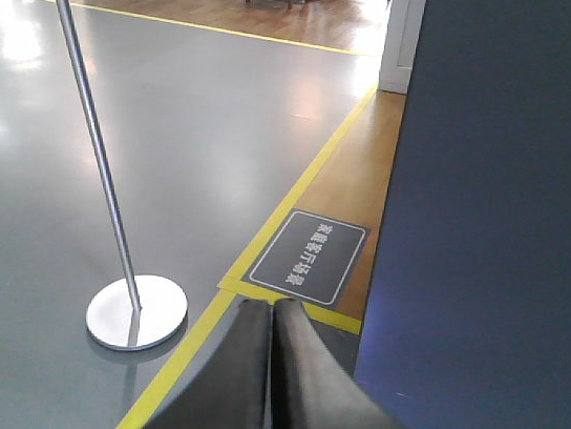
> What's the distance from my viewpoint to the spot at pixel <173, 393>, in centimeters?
128.2 cm.
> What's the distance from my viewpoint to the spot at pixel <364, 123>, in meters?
Depth: 2.647 m.
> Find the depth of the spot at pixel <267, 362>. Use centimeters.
I'd estimate 9.7 cm.
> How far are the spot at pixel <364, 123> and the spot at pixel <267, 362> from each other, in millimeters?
Roughly 2628 mm.
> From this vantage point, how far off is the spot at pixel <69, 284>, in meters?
Its depth is about 1.593 m.
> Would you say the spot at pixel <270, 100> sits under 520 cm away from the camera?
Yes
